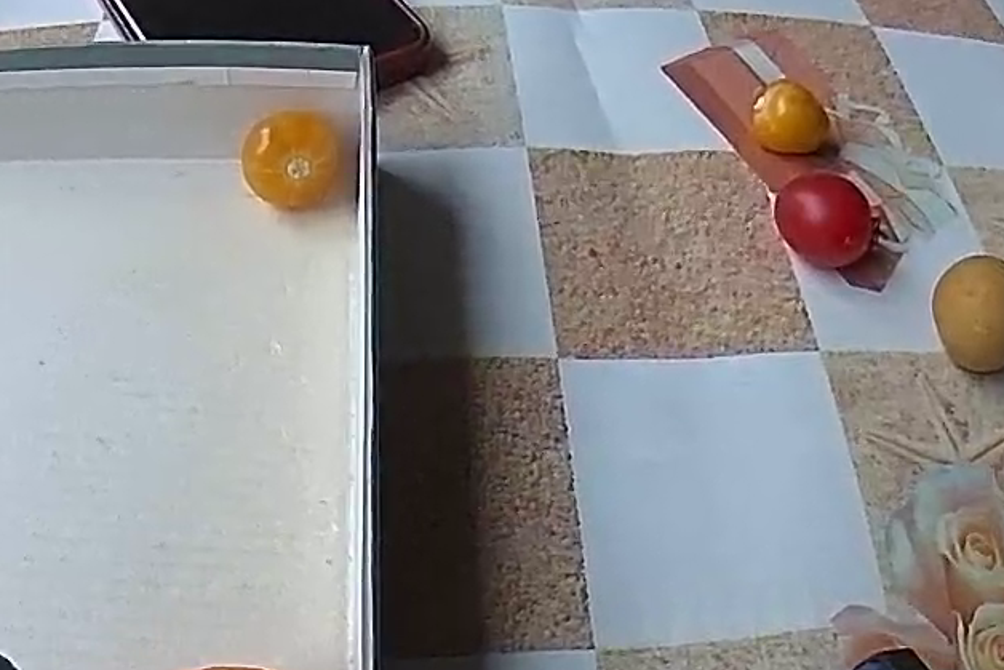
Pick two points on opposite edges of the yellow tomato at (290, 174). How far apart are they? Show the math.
Actual size ≈ 2.4 cm
Opposite edges: (290, 111), (290, 210)
Size in pixels = 210 − 111 = 99 px
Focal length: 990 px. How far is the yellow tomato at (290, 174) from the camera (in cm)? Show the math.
Distance = focal length × actual size ÷ size in pixels = 990 × 2.4 ÷ 99 = 24.0 cm
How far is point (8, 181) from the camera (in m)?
0.236
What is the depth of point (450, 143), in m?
0.253
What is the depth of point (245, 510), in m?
0.190
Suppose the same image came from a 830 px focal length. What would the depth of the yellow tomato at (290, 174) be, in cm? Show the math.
Distance = focal length × actual size ÷ size in pixels = 830 × 2.4 ÷ 99 = 20.1 cm
